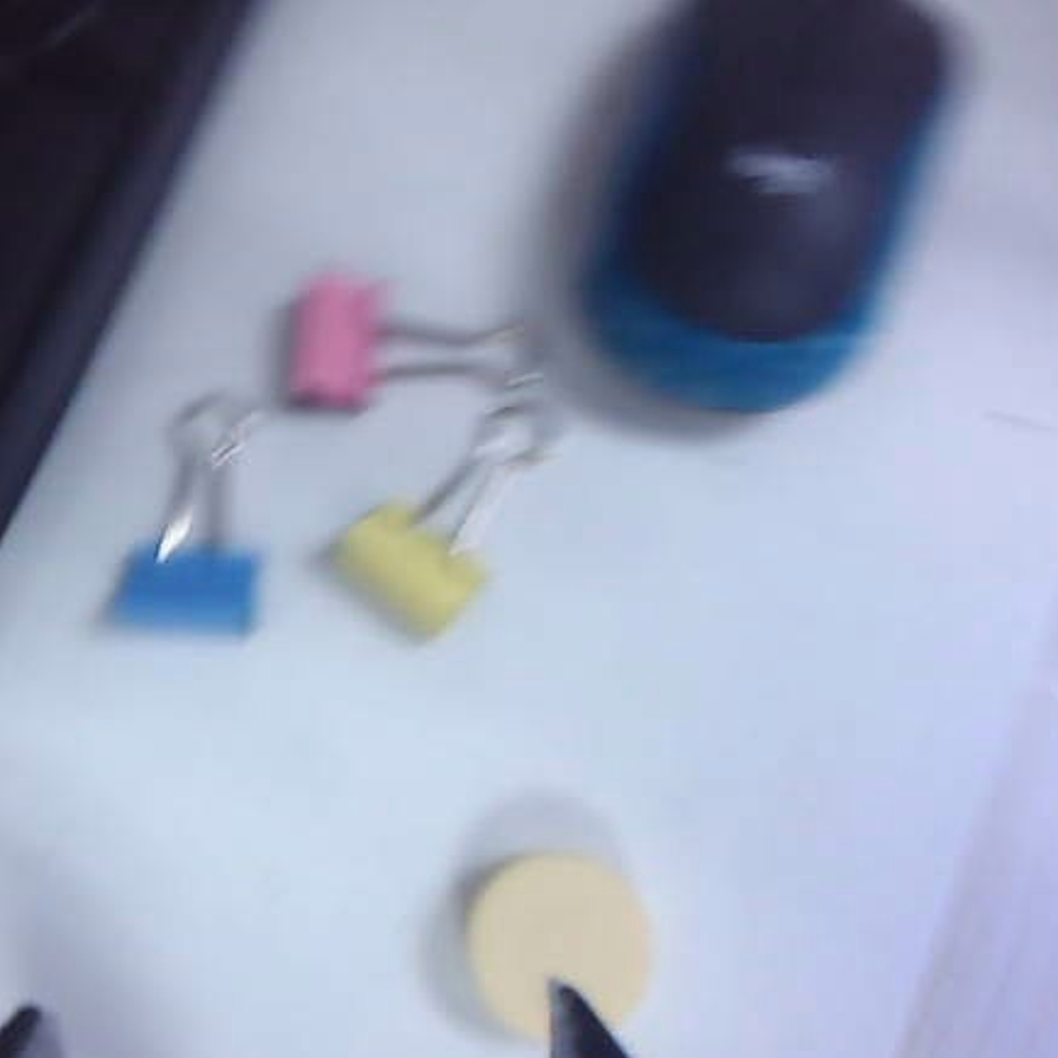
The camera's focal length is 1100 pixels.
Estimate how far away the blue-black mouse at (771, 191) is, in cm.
19.4
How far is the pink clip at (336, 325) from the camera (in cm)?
22.7
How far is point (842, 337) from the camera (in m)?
0.199
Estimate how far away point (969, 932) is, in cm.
20.0
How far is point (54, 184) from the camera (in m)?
0.218
